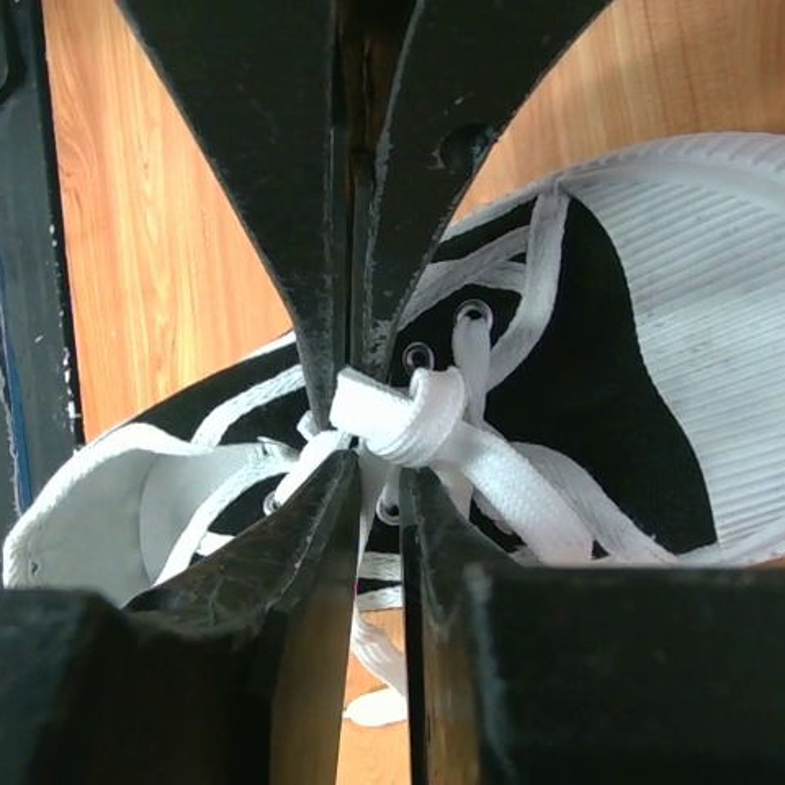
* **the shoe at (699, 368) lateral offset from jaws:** 6 cm right
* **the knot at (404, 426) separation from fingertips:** 3 cm
